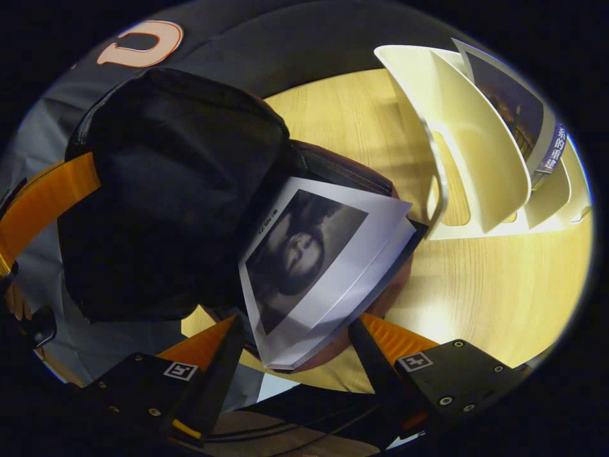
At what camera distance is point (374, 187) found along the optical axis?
8.23 inches

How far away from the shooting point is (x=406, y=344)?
82 mm

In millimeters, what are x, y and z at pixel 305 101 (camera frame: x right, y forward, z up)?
(11, 407, 347)

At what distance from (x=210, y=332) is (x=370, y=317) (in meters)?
0.107

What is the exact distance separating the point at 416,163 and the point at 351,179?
12.8 cm

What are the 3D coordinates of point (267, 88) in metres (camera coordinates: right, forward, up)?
(-0.088, 0.425, 0.433)

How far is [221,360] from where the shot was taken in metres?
0.076

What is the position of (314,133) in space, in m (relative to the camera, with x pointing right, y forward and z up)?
(0.023, 0.364, 0.212)

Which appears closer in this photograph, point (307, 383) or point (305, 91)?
point (307, 383)

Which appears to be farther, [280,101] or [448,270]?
[280,101]

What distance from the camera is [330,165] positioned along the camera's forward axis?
23.1cm

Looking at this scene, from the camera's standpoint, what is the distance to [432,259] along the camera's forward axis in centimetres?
22.2

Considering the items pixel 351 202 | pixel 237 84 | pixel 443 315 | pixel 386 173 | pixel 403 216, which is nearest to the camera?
pixel 403 216

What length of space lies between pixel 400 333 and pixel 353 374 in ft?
0.716

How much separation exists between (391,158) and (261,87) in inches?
16.25

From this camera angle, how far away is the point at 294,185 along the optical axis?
20.5 centimetres

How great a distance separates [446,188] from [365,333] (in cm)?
12.4

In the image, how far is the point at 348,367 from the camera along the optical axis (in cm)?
23.4

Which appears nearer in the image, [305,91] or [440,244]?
[440,244]

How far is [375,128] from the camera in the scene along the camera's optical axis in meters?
0.308

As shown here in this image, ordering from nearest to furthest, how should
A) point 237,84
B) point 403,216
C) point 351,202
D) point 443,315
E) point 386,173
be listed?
point 403,216, point 351,202, point 443,315, point 386,173, point 237,84

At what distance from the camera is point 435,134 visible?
0.249 meters

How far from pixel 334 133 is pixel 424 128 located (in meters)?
0.250
